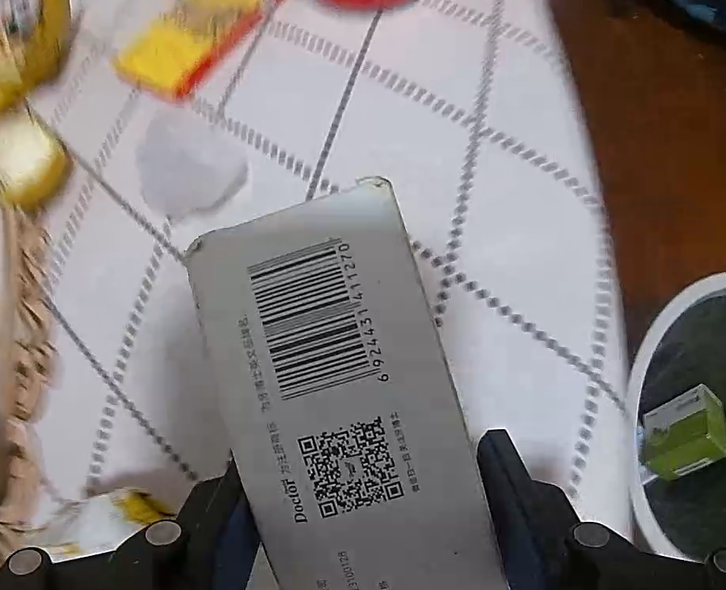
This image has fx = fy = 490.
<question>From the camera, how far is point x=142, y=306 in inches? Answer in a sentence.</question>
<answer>Point x=142, y=306 sits about 7.0 inches away.</answer>
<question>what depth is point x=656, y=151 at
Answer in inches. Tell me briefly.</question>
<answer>Close to 25.3 inches.</answer>
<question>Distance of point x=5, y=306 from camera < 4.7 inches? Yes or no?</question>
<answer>No</answer>
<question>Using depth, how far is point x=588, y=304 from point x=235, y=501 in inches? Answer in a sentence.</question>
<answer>It's about 5.0 inches.</answer>
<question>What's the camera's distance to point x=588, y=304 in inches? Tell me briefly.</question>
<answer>Looks like 6.1 inches.</answer>
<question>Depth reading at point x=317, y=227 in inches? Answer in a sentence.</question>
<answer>The depth is 3.9 inches.</answer>
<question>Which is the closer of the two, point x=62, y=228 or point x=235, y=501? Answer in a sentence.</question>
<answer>Point x=235, y=501 is nearer.</answer>
